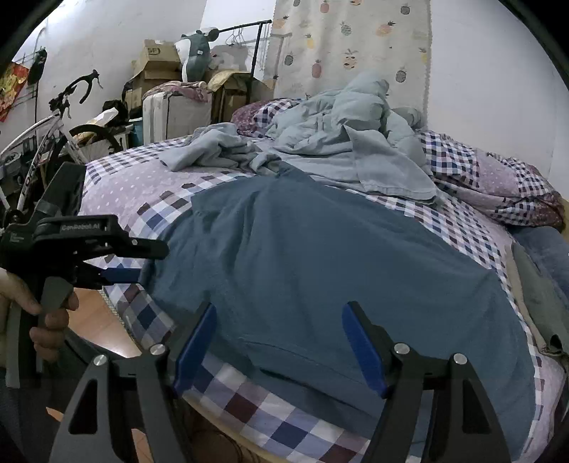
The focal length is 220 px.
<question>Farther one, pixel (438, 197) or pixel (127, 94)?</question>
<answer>pixel (127, 94)</answer>
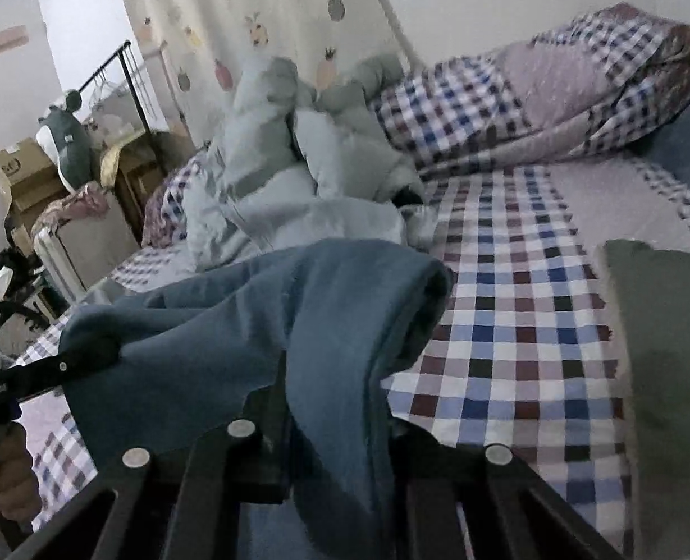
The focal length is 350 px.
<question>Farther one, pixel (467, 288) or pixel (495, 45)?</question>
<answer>pixel (495, 45)</answer>
